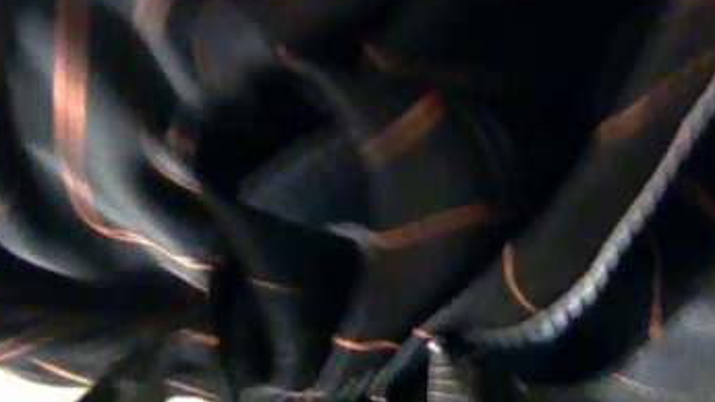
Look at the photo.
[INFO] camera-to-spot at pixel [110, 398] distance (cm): 7.6
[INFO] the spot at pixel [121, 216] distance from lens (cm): 11.5
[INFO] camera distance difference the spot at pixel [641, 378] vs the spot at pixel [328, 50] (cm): 2.0
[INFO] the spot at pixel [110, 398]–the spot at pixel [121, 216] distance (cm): 4.6
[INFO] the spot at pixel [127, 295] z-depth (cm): 12.8
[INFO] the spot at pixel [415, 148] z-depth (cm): 9.9
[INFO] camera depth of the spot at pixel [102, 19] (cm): 10.1
